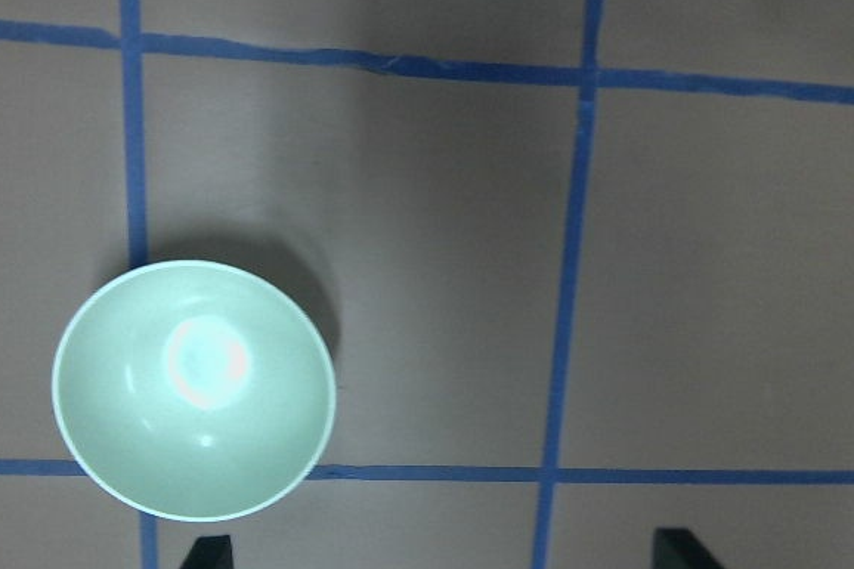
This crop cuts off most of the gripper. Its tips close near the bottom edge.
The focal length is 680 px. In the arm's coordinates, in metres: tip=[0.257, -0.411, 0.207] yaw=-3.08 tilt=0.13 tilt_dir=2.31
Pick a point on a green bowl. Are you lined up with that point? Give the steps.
Green bowl: at (195, 379)
Where the gripper would land: (376, 329)
Error right in the image: about -0.096 m
Error up in the image: about -0.023 m
Image right, in the arm's axes = (cos(yaw), sin(yaw)) = (cos(-3.08), sin(-3.08)) = (-0.998, -0.062)
Image up, in the arm's axes = (-sin(yaw), cos(yaw)) = (0.062, -0.998)
Move = error right * image right + error up * image up = -0.096 * (-0.998, -0.062) + (-0.023) * (0.062, -0.998) = (0.094, 0.029) m
New position = tip + move = (0.257, -0.411) + (0.094, 0.029) = (0.351, -0.382) m
Distance to move = sqrt(0.094^2 + 0.029^2) = 0.098 m
Lined up (within 0.02 m)? 0.098 >= 0.02, so no
